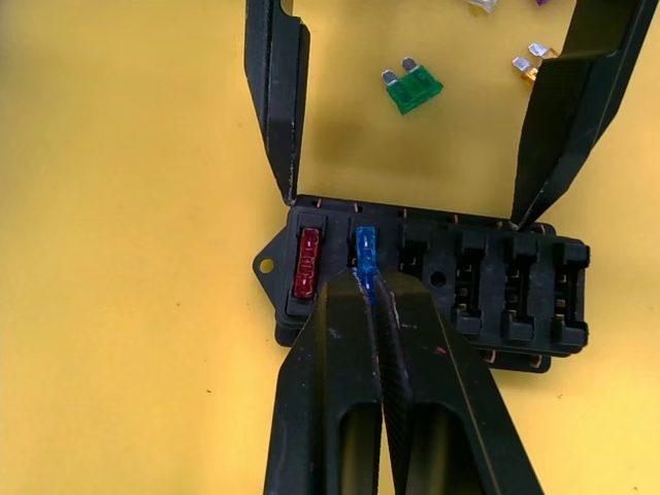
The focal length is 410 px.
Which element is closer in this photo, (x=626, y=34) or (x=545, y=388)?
(x=626, y=34)

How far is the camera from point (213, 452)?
0.130m

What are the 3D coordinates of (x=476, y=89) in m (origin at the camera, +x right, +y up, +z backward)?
(0.060, 0.063, -0.158)

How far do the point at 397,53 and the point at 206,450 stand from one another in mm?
160

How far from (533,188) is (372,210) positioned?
0.050 m

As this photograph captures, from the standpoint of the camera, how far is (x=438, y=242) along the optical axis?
0.393 feet

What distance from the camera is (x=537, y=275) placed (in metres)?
0.120

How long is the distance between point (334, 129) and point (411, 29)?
0.054m

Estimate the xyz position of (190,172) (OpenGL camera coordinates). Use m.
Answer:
(-0.049, 0.027, -0.144)

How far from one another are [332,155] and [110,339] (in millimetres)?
100

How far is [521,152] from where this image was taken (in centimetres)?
13.1

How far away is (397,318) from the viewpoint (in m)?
0.071

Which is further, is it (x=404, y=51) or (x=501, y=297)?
(x=404, y=51)

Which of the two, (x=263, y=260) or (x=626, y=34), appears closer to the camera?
(x=626, y=34)

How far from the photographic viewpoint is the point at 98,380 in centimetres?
13.1

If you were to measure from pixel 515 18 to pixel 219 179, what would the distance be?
13.9 centimetres

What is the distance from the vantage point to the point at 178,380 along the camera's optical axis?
5.24 inches

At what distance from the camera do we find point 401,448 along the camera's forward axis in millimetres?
64

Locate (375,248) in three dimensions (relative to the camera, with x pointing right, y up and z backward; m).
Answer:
(0.014, 0.000, -0.118)

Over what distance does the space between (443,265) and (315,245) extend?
0.039 meters

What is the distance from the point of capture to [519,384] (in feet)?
0.467
